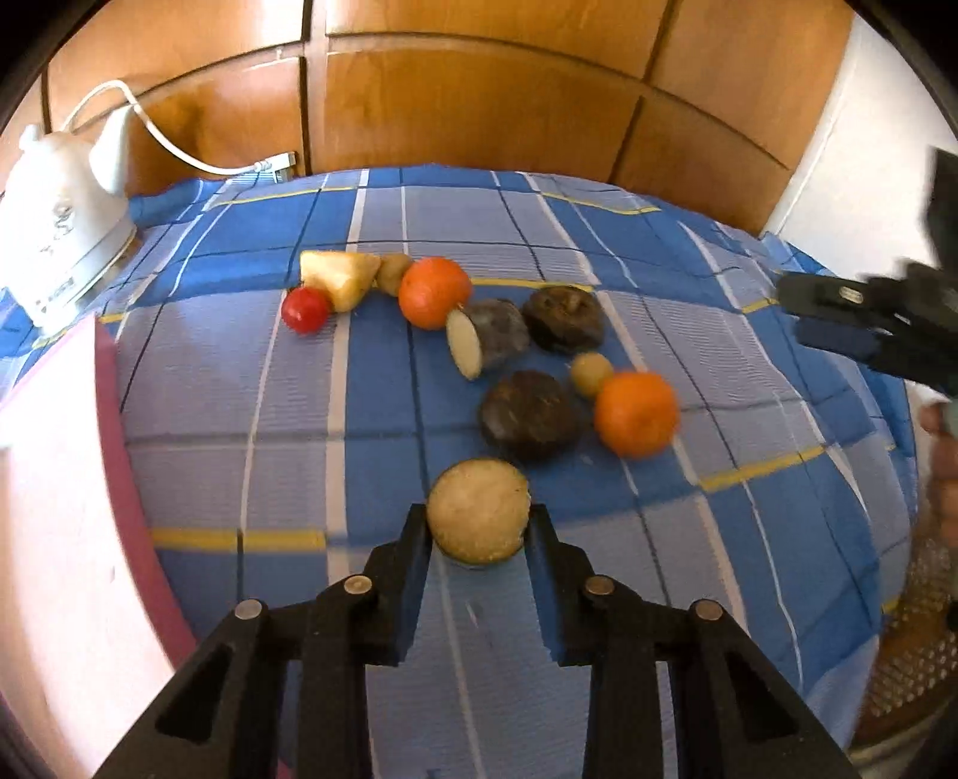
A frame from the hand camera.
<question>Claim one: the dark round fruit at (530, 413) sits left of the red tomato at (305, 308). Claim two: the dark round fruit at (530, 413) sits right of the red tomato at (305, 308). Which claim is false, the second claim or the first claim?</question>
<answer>the first claim</answer>
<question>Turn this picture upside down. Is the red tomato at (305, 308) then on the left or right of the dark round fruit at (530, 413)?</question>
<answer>right</answer>
